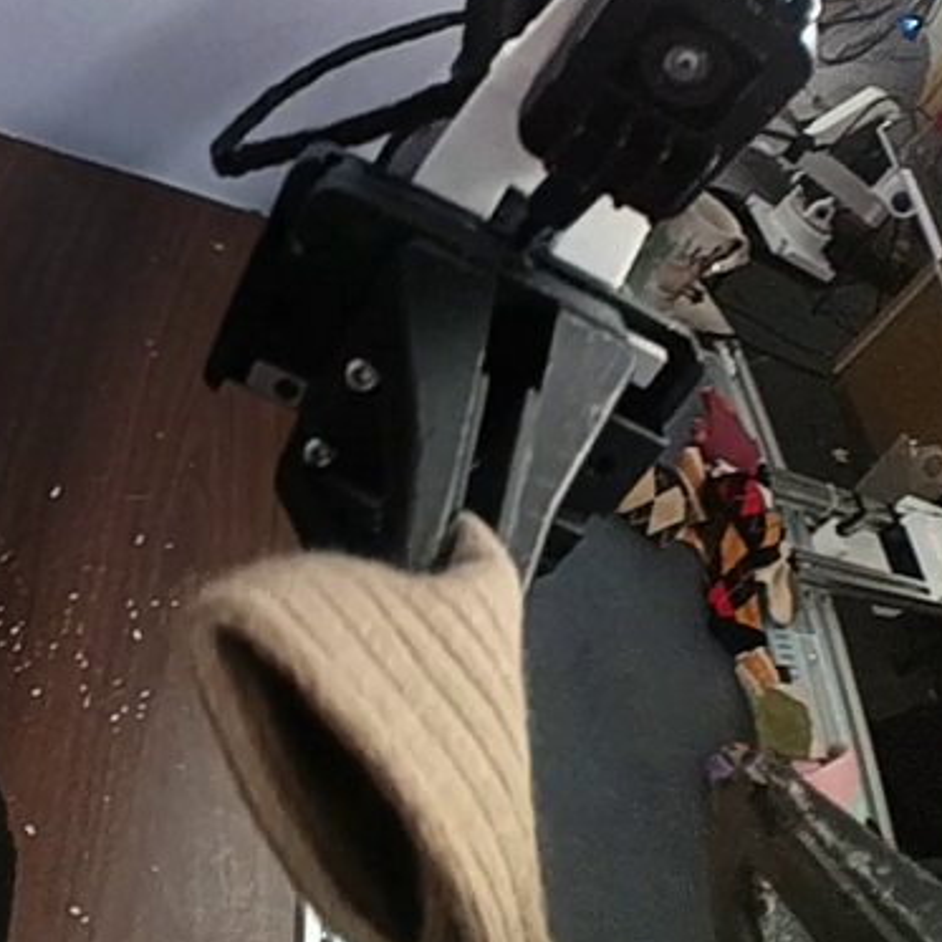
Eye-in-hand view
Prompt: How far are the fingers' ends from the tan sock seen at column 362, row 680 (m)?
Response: 0.038 meters

